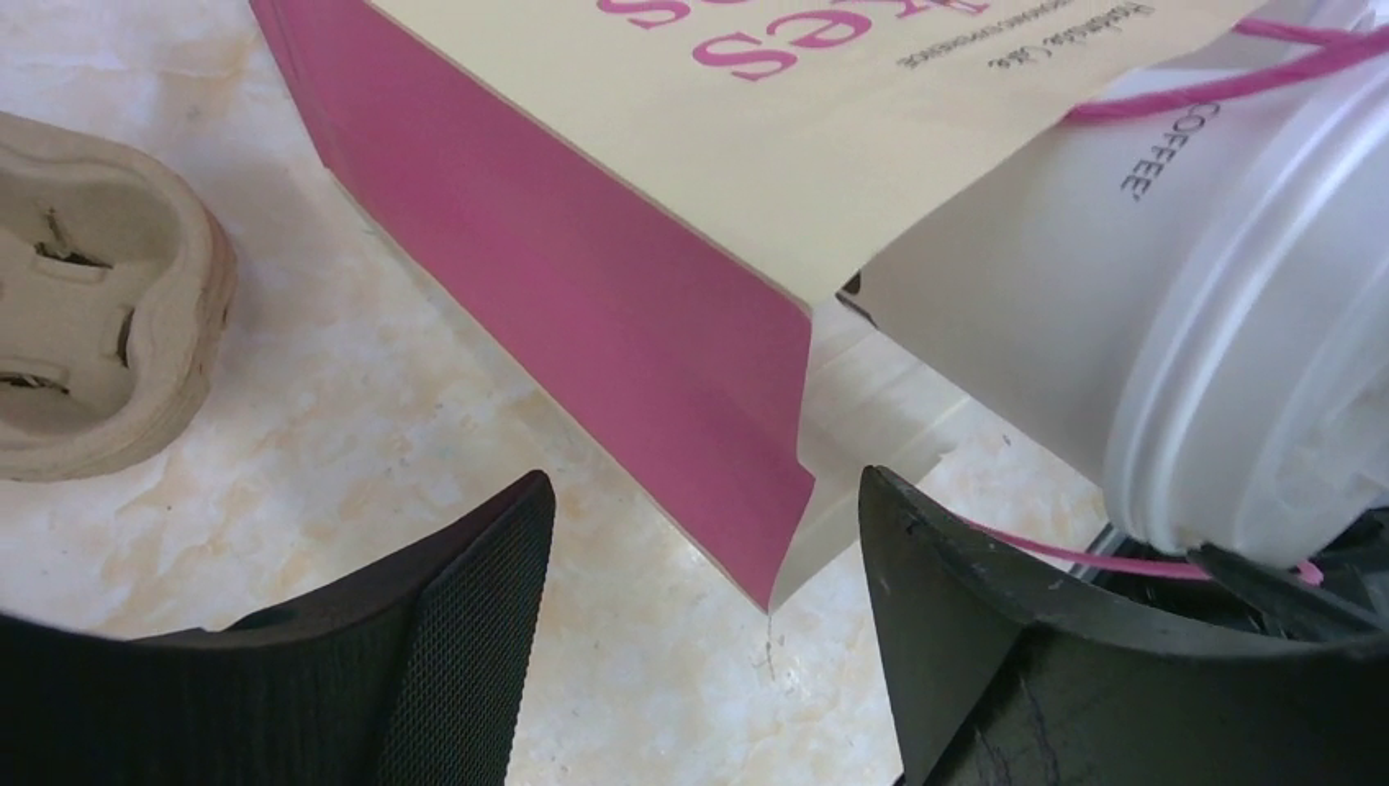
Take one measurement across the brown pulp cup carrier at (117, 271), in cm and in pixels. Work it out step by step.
Actual span ≈ 10.1 cm
Endpoints: (117, 144), (117, 469)
Span in pixels = 469 − 144 = 325 px
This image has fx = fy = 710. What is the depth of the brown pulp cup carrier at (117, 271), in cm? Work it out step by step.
Distance = focal length × actual span / span in pixels = 710 × 10.1 / 325 = 22.1 cm
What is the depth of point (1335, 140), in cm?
9.2
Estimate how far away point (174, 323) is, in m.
0.215
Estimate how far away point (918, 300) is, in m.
0.142
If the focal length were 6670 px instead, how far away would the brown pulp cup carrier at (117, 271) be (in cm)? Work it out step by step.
Distance = focal length × actual span / span in pixels = 6670 × 10.1 / 325 = 207.3 cm
